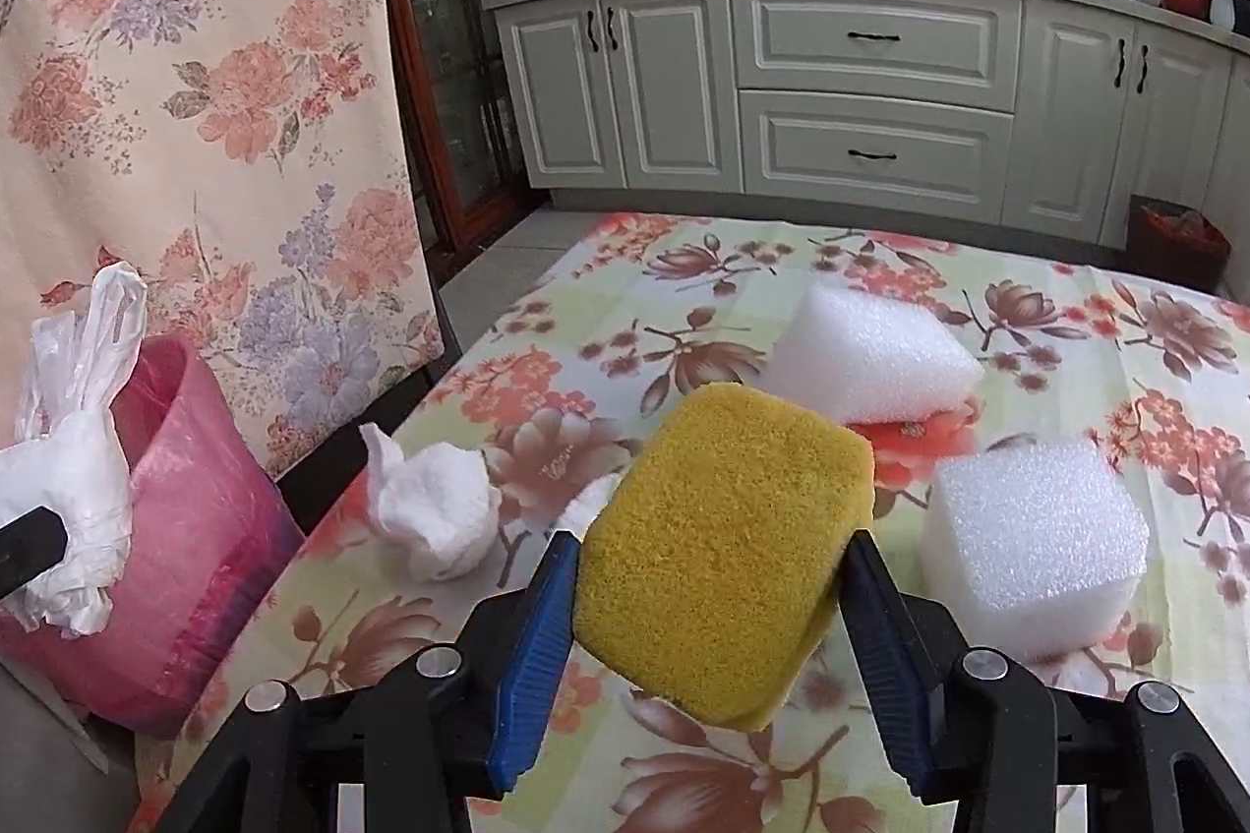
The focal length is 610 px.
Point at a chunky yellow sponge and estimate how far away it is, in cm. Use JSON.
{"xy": [703, 599], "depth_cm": 10.6}
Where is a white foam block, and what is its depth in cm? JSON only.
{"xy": [1037, 537], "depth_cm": 16.1}
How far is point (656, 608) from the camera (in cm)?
10.6
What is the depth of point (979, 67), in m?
1.218
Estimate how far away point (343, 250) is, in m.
0.536
